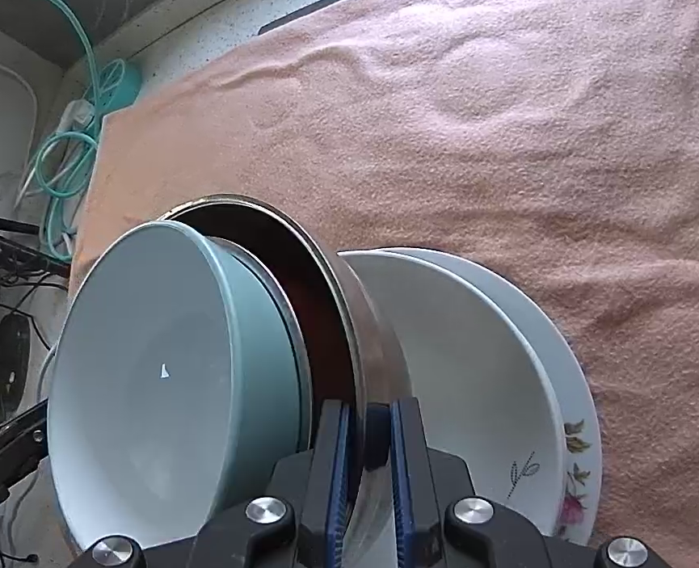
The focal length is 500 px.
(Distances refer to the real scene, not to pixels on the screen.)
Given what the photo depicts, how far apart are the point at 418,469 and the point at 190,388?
3.46 inches

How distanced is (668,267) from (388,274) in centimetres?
12.7

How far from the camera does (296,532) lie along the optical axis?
0.08m

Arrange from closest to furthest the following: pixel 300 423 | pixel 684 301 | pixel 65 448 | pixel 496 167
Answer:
pixel 300 423
pixel 65 448
pixel 684 301
pixel 496 167

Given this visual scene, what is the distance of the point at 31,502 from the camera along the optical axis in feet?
1.52

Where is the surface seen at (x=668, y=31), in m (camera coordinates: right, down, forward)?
(0.176, -0.141, 0.210)

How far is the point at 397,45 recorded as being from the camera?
305 millimetres

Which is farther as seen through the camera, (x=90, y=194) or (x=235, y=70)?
(x=90, y=194)

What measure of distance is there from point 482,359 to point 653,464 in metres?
0.09

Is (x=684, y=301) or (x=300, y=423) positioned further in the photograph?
(x=684, y=301)

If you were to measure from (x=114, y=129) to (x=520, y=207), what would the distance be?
436 millimetres

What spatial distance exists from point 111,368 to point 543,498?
166 mm

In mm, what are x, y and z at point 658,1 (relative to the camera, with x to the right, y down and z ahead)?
(180, -168, 217)

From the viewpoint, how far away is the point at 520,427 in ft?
0.58

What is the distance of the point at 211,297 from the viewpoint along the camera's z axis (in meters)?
0.15

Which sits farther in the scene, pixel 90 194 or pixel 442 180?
pixel 90 194

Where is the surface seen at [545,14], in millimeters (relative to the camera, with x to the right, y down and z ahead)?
(117, -164, 255)

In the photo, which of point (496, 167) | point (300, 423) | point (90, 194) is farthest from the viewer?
point (90, 194)

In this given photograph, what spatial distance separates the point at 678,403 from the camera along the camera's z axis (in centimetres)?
17.3

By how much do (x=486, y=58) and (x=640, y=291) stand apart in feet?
0.53

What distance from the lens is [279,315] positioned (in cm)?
12.9

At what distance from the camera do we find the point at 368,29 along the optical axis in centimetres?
32.7

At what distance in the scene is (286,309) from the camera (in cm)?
13.1
